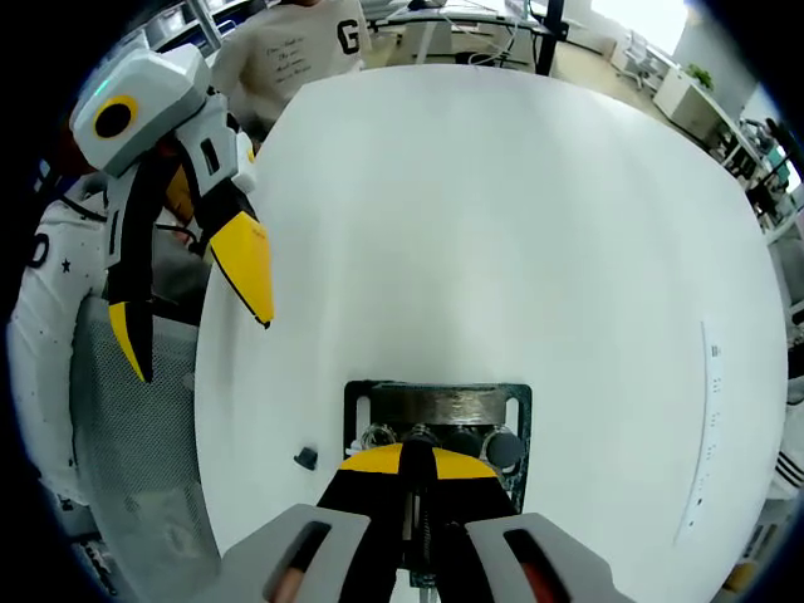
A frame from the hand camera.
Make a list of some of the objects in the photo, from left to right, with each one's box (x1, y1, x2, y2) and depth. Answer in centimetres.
black round cap: [294, 447, 318, 471]; 17.6 cm
black round cap: [443, 431, 482, 459]; 12.3 cm
black round cap: [486, 432, 525, 469]; 11.9 cm

